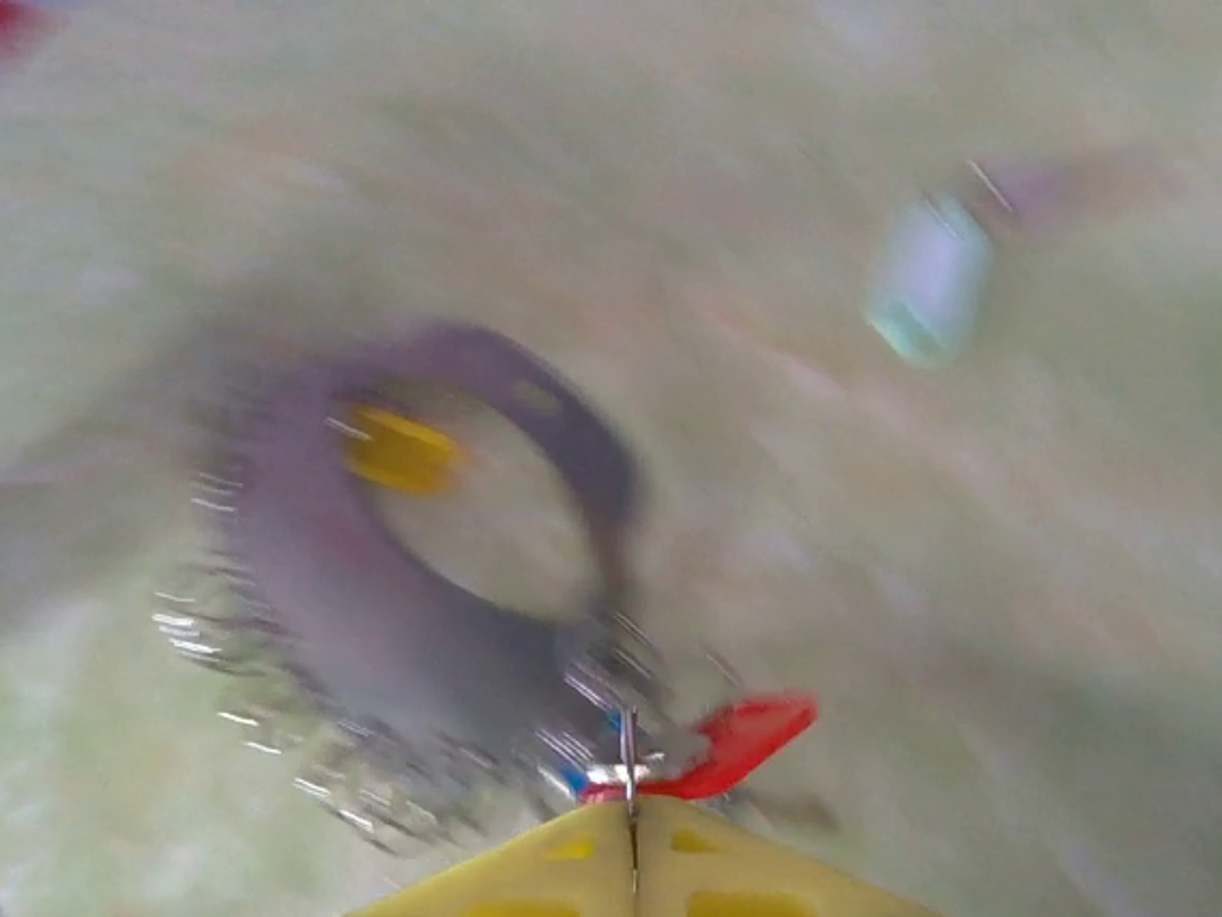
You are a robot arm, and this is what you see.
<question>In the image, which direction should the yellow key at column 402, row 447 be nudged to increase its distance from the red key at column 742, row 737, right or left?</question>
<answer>left</answer>
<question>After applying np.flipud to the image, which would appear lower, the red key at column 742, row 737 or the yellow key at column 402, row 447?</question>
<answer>the yellow key</answer>
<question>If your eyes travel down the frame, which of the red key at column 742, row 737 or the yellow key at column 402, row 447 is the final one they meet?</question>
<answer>the red key</answer>
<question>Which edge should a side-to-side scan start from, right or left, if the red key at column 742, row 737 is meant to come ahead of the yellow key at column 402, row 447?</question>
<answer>right</answer>
